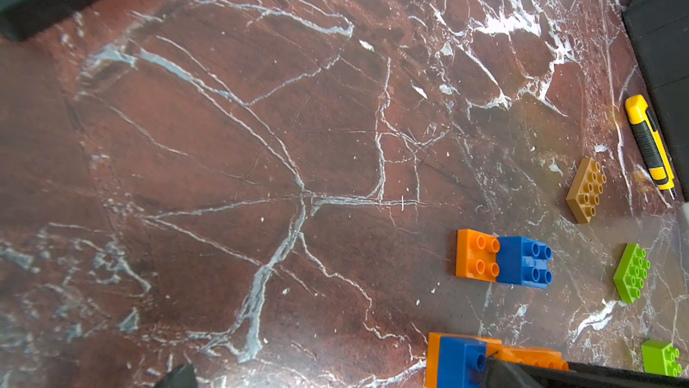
Operator: If a plan requires the small blue lego brick at (525, 256) to be right of the gripper in the camera view, is that requirement met?
Robot: Yes
Operator: Does hugging the left side of the frame give more or less clearance from the small blue lego brick at (525, 256) than hugging the right side?
Robot: More
